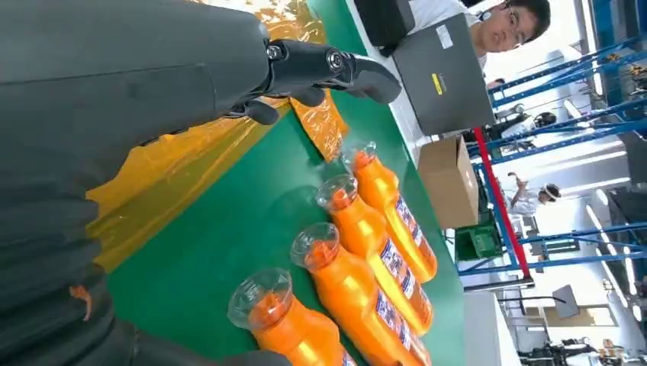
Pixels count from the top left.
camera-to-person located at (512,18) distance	1184 mm
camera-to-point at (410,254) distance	533 mm
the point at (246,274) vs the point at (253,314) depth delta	50 mm
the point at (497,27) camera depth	1217 mm
